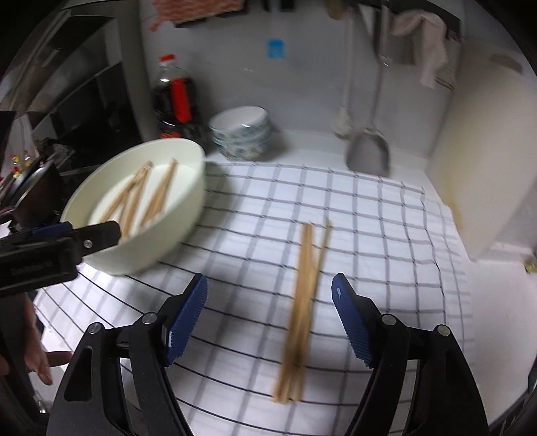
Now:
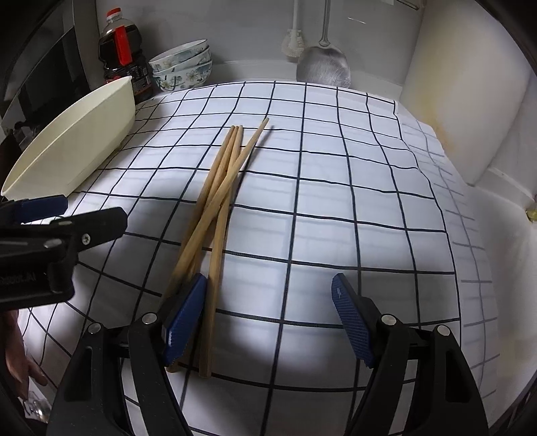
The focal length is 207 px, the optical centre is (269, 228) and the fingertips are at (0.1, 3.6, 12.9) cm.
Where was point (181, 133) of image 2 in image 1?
[256, 221]
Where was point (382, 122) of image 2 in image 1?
[412, 214]
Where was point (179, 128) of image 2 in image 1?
[252, 214]
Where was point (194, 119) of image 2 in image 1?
[264, 204]
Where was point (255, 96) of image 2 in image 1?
[315, 185]
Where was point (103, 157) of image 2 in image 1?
[185, 234]
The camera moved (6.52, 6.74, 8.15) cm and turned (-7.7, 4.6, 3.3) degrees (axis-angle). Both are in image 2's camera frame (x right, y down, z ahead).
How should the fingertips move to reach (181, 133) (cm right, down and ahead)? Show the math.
In image 1: (256, 221)
Lens distortion: too large to triangulate
Estimated depth ≈ 22.0 cm
Right of the camera ≈ -10.9 cm
Down from the camera ≈ -11.8 cm
From the fingertips = (right, down, depth) − fingertips = (-10.9, -11.8, 22.0) − (0.1, 3.6, 12.9) = (-11.0, -15.4, 9.1) cm
Would the fingertips close on that exact spot? no
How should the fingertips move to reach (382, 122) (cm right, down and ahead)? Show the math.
In image 1: (412, 214)
Lens distortion: too large to triangulate
Estimated depth ≈ 23.2 cm
Right of the camera ≈ 15.9 cm
Down from the camera ≈ -14.9 cm
From the fingertips = (right, down, depth) − fingertips = (15.9, -14.9, 23.2) − (0.1, 3.6, 12.9) = (15.8, -18.5, 10.3) cm
Would the fingertips close on that exact spot? no
